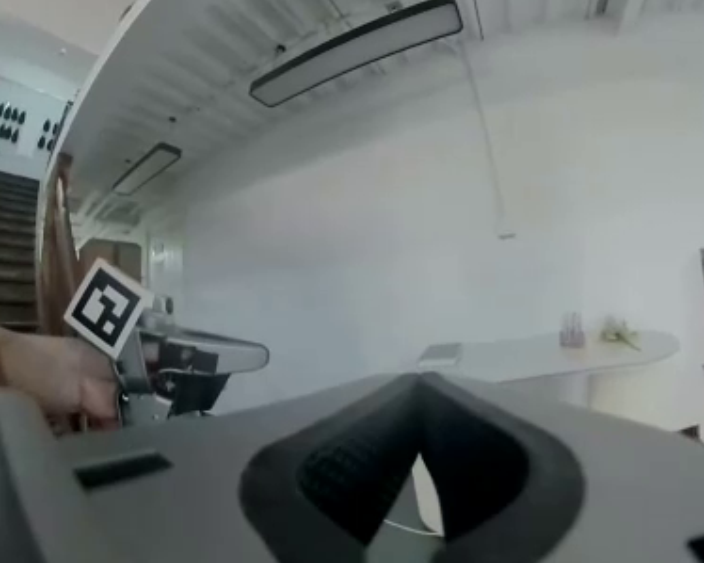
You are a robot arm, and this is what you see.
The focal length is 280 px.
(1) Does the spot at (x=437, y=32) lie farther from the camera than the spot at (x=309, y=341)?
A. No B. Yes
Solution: A
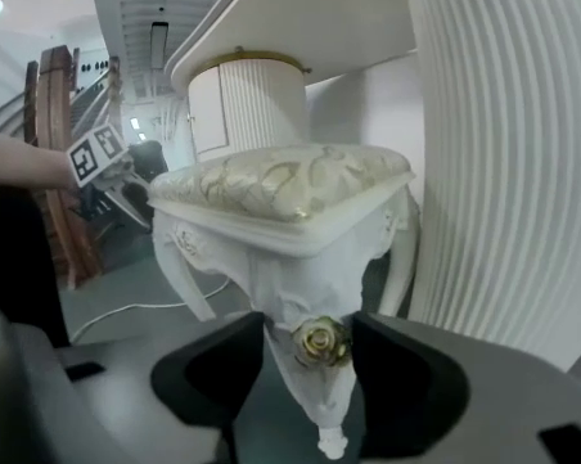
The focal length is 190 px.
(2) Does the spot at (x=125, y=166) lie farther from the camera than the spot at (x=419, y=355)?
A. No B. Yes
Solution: B
